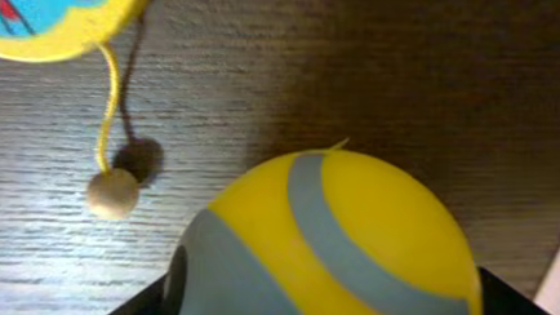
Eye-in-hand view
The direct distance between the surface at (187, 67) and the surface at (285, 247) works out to 48 mm.
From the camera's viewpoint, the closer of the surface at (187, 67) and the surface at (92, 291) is the surface at (187, 67).
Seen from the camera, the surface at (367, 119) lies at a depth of 94 mm.
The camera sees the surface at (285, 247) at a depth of 66 mm.
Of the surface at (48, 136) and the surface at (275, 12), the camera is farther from the surface at (48, 136).
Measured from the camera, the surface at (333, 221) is 67 mm away.
